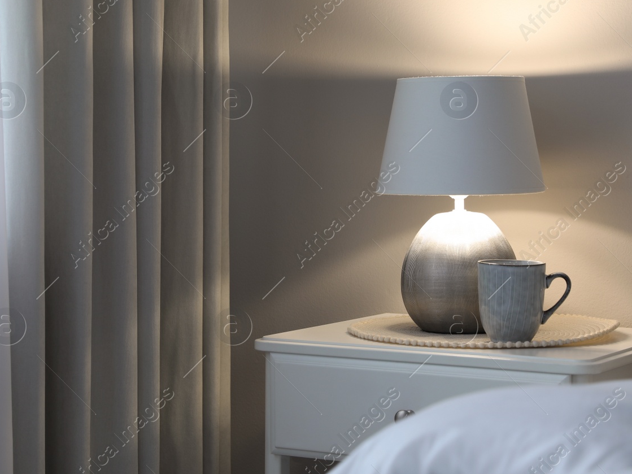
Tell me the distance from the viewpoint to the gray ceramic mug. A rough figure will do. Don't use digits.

one hundred seventy-two centimetres

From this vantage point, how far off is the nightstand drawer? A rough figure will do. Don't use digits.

one hundred seventy-seven centimetres

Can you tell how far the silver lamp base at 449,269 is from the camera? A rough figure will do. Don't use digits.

one hundred eighty-one centimetres

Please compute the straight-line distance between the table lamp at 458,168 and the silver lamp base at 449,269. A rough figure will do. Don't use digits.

thirteen centimetres

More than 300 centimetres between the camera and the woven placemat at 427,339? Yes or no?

no

